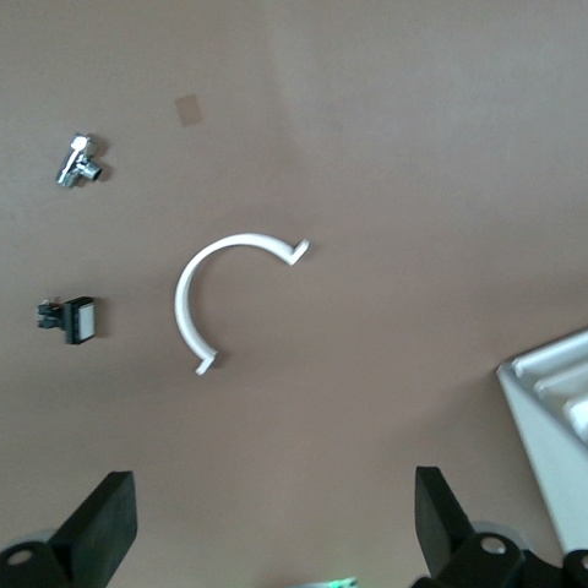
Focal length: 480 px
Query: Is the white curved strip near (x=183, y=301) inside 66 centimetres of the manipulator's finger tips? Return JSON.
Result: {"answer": true}
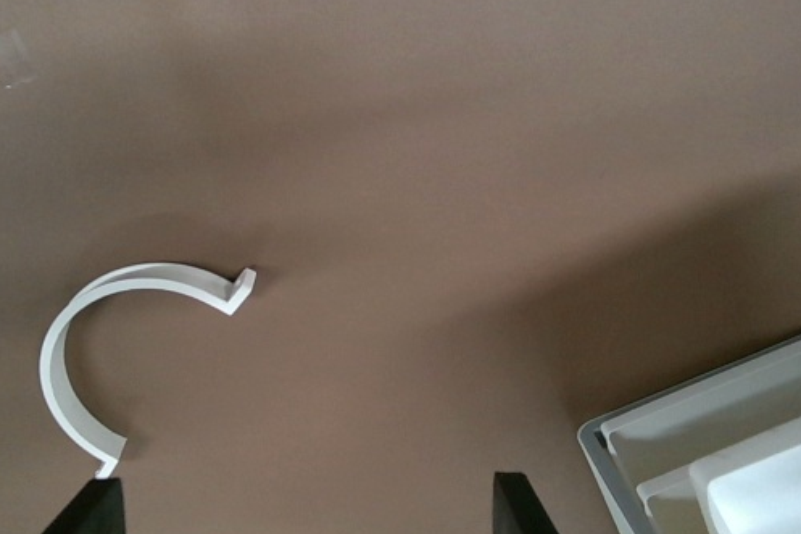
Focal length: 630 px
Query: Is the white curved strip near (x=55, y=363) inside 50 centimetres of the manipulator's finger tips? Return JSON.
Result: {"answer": true}
